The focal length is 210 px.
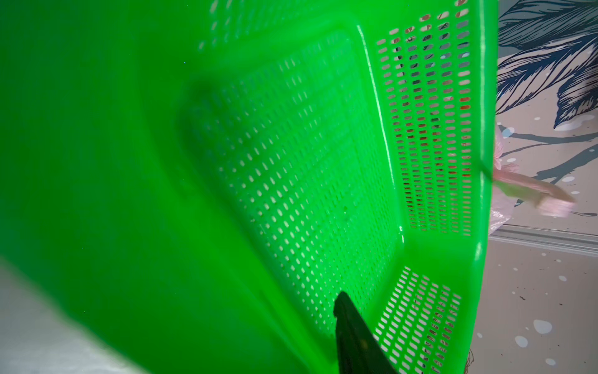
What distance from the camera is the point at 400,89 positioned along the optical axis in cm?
22.8

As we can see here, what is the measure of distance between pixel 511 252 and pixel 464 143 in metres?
0.681

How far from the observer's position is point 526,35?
0.294 meters

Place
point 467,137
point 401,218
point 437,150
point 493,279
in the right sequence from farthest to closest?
point 493,279
point 401,218
point 437,150
point 467,137

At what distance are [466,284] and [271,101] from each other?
0.961ft

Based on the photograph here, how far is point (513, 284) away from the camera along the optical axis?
0.602 m

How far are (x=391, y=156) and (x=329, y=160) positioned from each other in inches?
4.16

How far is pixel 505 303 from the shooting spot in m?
0.590

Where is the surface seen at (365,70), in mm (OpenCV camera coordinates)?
(73, -112, 225)

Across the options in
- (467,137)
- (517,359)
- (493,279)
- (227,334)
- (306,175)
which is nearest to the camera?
(227,334)

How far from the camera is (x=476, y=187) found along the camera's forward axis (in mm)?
229

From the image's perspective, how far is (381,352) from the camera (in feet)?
0.205

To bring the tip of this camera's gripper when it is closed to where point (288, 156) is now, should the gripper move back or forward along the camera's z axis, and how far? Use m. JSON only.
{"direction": "forward", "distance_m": 0.085}

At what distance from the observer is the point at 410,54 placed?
208 millimetres

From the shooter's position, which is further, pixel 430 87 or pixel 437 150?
pixel 437 150

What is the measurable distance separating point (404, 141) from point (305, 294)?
0.196 m

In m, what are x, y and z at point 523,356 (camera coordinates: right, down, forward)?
(0.566, 0.408, 0.526)

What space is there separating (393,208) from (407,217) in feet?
0.090

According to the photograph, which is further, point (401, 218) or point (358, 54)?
point (401, 218)

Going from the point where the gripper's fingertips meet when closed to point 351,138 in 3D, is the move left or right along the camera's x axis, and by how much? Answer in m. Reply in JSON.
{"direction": "right", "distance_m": 0.058}

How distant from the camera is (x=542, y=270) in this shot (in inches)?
22.95

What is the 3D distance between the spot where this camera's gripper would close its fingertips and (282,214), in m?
0.086

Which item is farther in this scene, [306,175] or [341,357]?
[306,175]

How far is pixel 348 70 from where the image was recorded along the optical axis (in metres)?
0.213

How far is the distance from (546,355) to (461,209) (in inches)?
23.83

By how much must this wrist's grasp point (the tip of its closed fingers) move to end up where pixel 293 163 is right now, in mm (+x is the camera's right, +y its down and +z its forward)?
(-3, -66, 89)

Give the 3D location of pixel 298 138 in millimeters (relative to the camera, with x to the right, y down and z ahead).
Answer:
(1, -36, 185)
